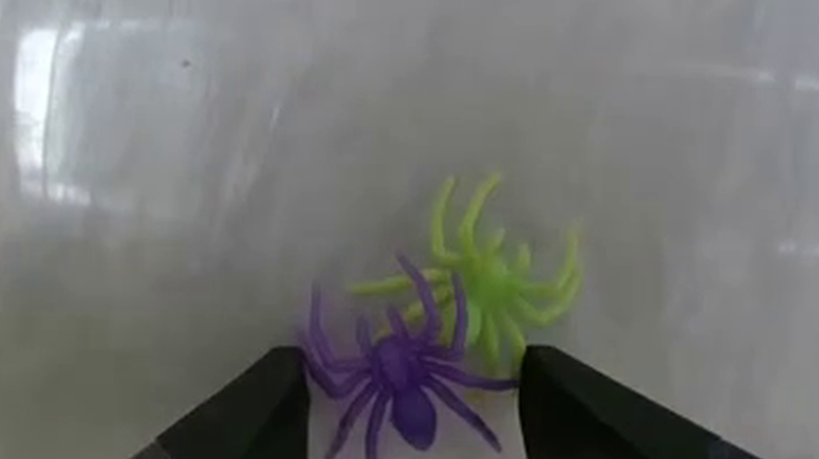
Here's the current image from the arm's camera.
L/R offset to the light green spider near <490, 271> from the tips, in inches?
Right 0.4 inches.

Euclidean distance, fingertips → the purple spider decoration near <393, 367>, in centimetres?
0.7 centimetres.

